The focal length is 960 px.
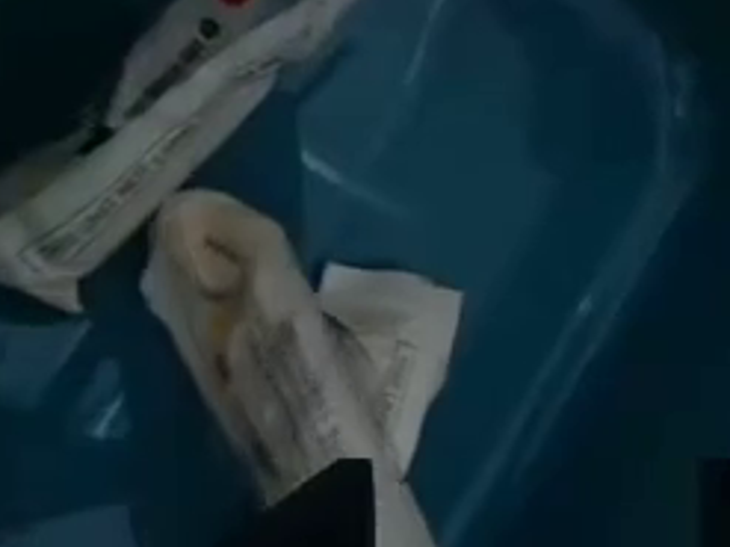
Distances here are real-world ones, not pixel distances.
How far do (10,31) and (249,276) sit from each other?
0.05 metres

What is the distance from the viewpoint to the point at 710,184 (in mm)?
185

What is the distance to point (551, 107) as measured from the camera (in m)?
0.18

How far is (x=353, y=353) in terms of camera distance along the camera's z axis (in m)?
0.16

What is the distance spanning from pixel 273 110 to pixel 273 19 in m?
0.03

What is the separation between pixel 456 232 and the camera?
0.583ft

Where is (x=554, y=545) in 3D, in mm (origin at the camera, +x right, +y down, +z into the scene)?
(38, 54, 186)

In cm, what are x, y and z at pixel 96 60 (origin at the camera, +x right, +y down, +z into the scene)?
(-4.0, -3.1, 14.9)

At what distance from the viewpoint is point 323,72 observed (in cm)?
16.2

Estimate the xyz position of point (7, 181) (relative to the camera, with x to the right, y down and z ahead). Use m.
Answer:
(-0.051, -0.013, 0.141)

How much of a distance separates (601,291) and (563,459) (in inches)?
1.38

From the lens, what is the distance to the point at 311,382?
154 millimetres

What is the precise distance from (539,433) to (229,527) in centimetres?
6.5

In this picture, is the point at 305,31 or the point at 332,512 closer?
the point at 332,512

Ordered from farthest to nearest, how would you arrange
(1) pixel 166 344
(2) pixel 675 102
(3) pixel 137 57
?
(2) pixel 675 102 > (1) pixel 166 344 > (3) pixel 137 57

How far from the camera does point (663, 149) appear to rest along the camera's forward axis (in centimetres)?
18.8

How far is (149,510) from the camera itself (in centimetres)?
17.0

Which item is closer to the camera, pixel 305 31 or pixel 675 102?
pixel 305 31

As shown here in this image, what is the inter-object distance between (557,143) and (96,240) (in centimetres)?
8.7

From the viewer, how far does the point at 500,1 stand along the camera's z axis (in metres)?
0.17

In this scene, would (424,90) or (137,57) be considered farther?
(424,90)

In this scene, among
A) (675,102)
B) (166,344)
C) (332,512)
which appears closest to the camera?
(332,512)
